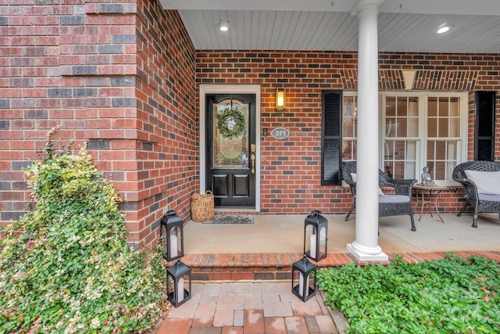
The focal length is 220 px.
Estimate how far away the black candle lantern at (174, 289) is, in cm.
166.5
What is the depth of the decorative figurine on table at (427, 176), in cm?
338.3
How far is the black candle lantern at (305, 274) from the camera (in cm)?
171.2
